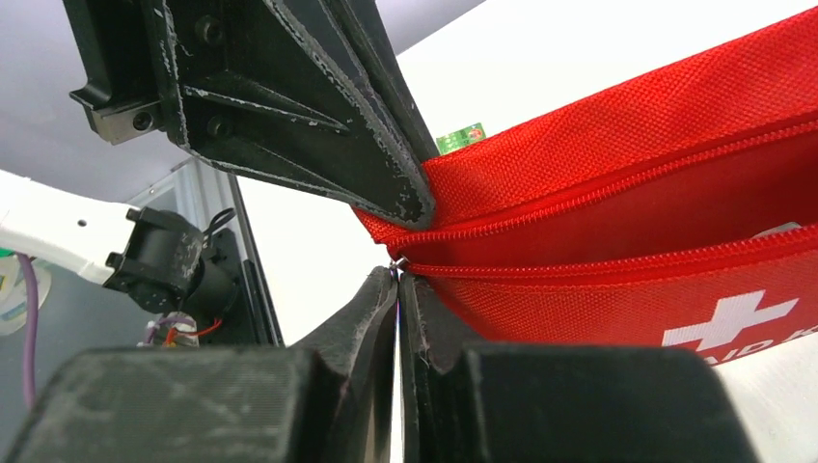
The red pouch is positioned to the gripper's right.
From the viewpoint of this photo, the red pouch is 126 millimetres away.
